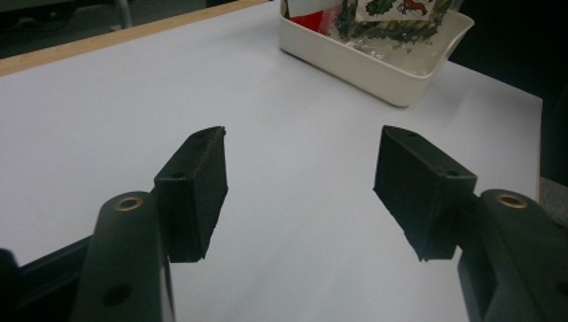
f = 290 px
1. distance from the tray seen at (x=382, y=71) to the bag seen at (x=387, y=14)? Roughly is fine.
0.08 metres
2. distance from the spot at (x=169, y=70) to the spot at (x=504, y=171)? Roughly is fine.
0.40 metres
3. distance from the spot at (x=180, y=47) to the spot at (x=52, y=158)? Roughly is fine.
0.23 metres
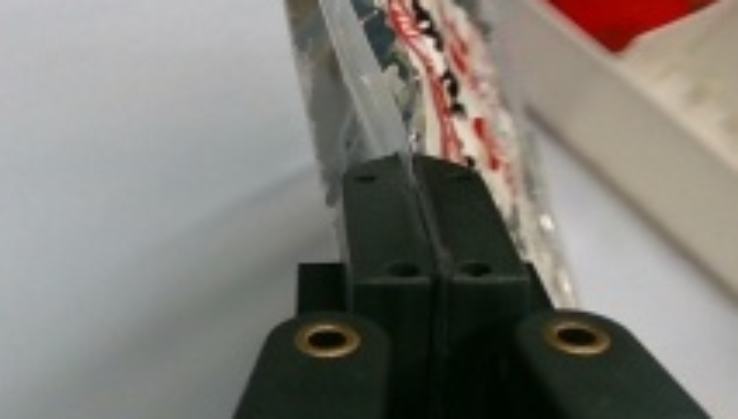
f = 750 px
4. distance from the spot at (x=230, y=32) to the spot at (x=472, y=109)? Roughly is fine.
0.20 metres
5. distance from the spot at (x=67, y=43) to the spot at (x=323, y=341)? Roughly is fine.
0.24 metres
6. distance from the spot at (x=410, y=344) to the spot at (x=226, y=413)? Roughly is fine.
0.14 metres
